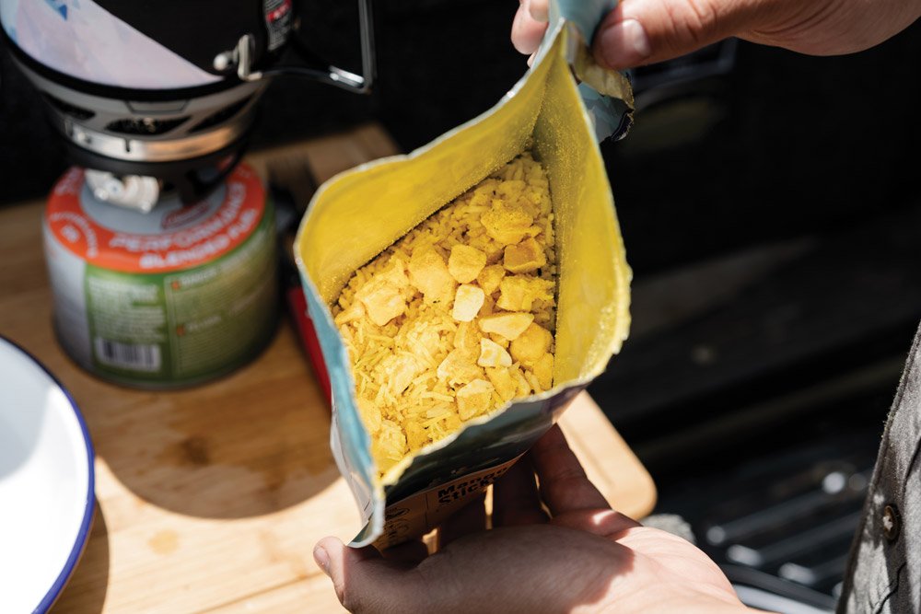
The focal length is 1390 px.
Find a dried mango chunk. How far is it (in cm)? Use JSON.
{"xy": [507, 324], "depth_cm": 47.7}
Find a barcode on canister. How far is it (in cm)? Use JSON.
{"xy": [128, 355], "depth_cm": 60.4}
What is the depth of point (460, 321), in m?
0.478
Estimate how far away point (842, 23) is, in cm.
57.5
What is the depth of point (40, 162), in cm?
73.3
